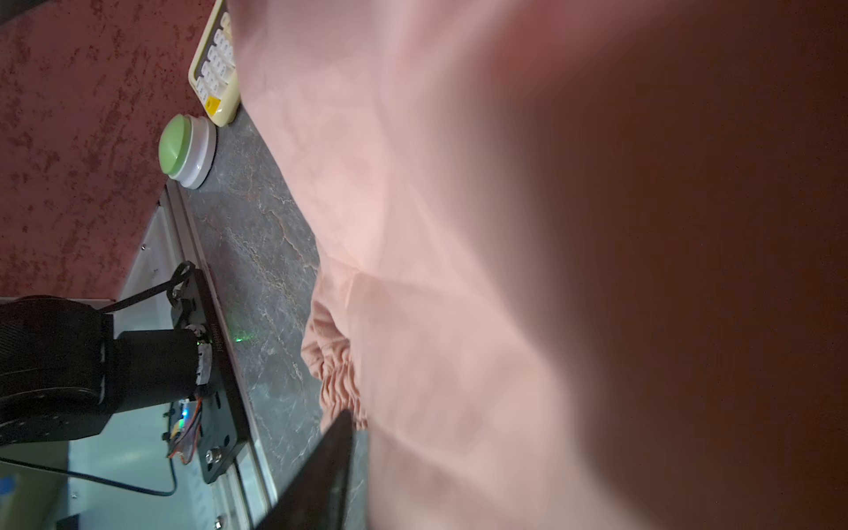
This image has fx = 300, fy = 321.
Query: How far sideways must you move the gripper to be aligned with the green push button at pixel (x=183, y=147)? (in millimetres)
Result: 271 left
Query: The cream calculator at pixel (x=215, y=69) closer than 730 millimetres to the fingertips? Answer yes or no.
Result: Yes
Query: Give the depth of the green push button at pixel (x=183, y=147) relative to the camera. (in millimetres)
Result: 349
Query: What up/down adjustment of the end effector, in its own frame, centers it on the green push button at pixel (x=183, y=147)? (in millimetres)
Result: 38 up
